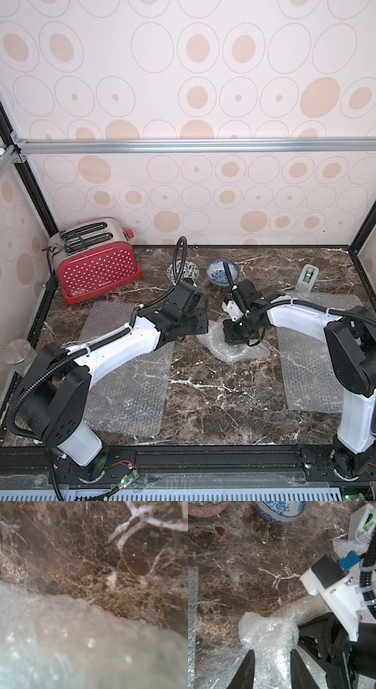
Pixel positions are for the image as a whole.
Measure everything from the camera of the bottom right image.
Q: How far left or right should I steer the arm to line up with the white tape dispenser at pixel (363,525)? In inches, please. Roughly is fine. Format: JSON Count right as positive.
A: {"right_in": 11}
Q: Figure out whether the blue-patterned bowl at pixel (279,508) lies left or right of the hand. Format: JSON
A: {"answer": "right"}
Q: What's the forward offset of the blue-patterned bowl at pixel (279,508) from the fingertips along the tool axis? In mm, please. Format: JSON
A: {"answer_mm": 241}
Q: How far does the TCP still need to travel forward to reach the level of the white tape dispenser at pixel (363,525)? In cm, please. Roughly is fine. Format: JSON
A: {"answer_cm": 32}
